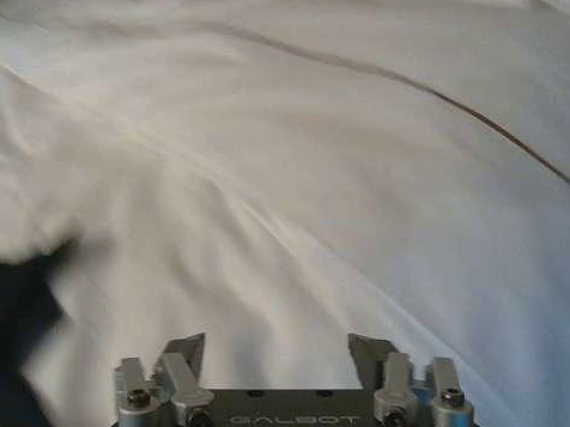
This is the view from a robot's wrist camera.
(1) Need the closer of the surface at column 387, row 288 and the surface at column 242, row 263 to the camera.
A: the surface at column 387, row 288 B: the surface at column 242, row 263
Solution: A
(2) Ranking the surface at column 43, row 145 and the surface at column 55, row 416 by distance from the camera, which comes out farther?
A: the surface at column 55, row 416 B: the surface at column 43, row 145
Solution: B
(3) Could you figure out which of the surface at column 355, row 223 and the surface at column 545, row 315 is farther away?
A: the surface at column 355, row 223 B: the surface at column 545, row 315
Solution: A
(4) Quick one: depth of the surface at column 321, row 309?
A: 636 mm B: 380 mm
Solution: B
